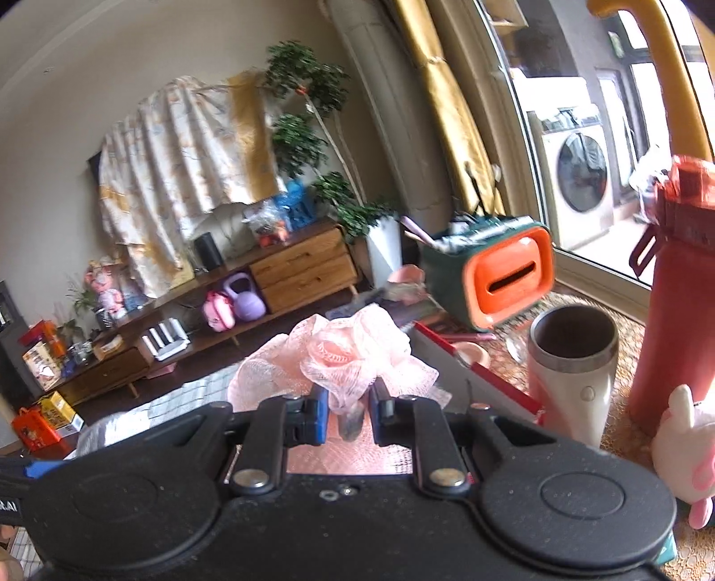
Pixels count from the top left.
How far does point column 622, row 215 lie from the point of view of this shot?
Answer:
1.62 metres
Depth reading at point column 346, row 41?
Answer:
1.33 metres
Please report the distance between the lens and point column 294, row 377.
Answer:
0.14 metres
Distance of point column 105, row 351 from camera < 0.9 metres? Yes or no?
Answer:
no
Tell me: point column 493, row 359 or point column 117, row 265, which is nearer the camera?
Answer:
point column 493, row 359
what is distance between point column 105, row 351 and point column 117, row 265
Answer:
0.54 metres
